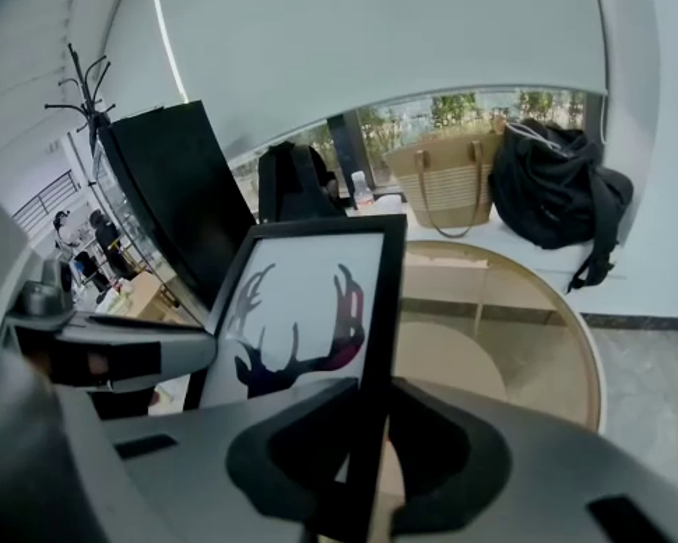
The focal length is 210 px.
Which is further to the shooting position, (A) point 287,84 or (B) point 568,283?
(A) point 287,84

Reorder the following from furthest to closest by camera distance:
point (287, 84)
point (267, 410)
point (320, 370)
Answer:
1. point (287, 84)
2. point (320, 370)
3. point (267, 410)

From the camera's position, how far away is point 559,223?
0.305 meters

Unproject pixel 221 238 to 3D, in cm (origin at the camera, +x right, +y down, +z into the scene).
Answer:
(-43.2, -11.7, 73.8)

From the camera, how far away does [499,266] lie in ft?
1.142

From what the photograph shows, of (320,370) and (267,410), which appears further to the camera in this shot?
(320,370)

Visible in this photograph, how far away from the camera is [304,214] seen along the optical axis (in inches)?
30.32

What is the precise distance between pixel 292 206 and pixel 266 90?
465 mm

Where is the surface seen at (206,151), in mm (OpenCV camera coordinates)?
(-480, -411, 642)

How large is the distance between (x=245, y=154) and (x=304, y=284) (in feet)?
3.369

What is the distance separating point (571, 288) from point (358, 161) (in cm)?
84.6

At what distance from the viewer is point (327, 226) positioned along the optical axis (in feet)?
0.513

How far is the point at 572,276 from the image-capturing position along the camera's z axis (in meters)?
0.370

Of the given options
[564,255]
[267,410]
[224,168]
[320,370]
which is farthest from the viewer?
[224,168]

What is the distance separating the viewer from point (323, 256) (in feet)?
0.486

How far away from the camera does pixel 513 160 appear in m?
0.297

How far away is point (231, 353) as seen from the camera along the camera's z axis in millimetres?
147

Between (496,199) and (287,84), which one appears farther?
(287,84)

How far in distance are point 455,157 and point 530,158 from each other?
19.4cm

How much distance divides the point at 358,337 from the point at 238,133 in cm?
107.5

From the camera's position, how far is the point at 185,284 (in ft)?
2.155

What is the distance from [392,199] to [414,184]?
0.349ft

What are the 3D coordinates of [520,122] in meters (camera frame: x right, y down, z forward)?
(0.417, -0.365, 0.320)
